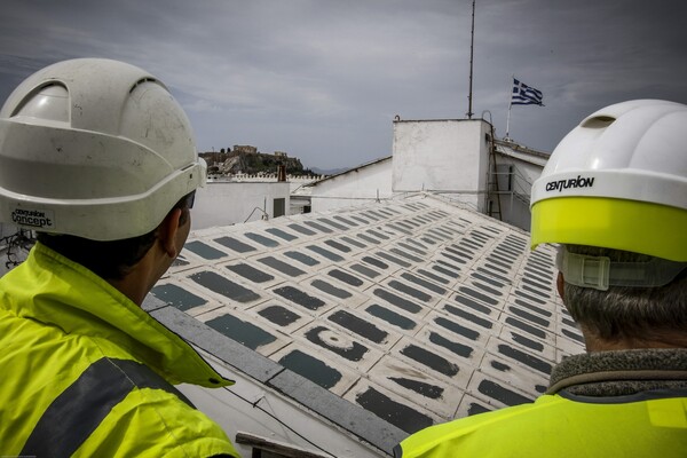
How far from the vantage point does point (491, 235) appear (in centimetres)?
1478

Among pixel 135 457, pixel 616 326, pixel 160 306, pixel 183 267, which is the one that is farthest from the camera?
pixel 183 267

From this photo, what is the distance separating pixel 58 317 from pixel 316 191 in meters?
27.7

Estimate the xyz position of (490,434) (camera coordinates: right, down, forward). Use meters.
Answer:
(0.44, 0.62, 1.27)

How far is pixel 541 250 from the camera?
48.6 ft

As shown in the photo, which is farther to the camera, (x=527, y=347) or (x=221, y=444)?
(x=527, y=347)

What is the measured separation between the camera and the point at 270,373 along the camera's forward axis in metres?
3.86

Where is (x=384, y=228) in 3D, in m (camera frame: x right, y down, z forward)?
(1.03, -0.01, 10.72)

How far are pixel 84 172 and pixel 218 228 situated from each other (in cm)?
607

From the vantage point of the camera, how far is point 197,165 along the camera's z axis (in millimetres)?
2004

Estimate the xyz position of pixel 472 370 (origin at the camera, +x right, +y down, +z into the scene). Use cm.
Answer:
(153, 167, 499)

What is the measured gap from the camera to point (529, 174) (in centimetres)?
2370

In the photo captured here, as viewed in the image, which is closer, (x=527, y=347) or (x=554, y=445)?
(x=554, y=445)

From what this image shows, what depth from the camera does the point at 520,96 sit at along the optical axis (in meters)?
24.9

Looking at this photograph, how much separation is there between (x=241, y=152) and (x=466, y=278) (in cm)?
4550

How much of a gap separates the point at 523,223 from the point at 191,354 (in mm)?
25315

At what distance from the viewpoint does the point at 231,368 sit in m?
3.77

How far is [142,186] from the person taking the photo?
65.9 inches

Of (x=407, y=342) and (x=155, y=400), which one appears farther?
(x=407, y=342)

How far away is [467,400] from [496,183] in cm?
2166

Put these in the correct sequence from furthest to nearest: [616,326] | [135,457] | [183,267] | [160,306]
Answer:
1. [183,267]
2. [160,306]
3. [616,326]
4. [135,457]

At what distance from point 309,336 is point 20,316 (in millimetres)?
3613

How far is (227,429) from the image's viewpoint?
10.8ft
